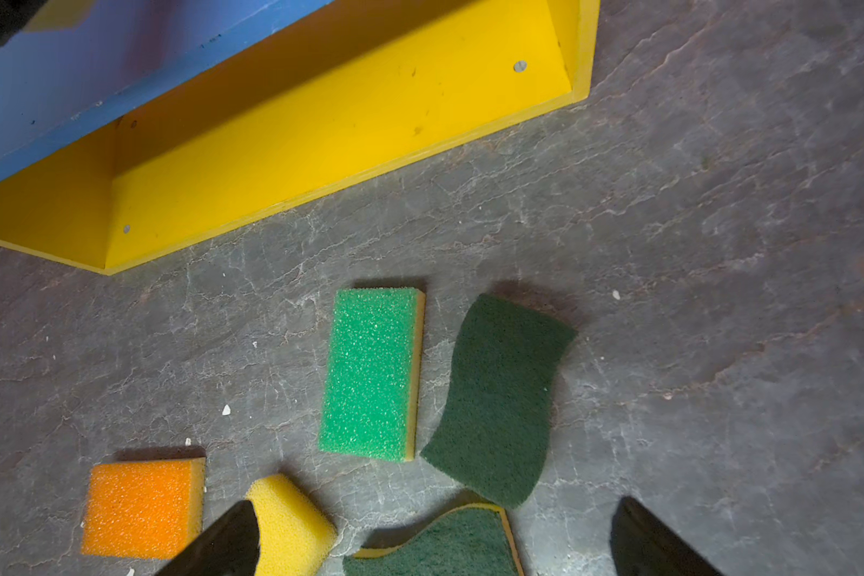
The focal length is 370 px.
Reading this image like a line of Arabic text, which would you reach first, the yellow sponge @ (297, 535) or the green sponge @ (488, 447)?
The green sponge

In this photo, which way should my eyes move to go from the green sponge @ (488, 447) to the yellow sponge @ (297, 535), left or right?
Left

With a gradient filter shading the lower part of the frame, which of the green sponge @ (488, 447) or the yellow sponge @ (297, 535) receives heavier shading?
The yellow sponge

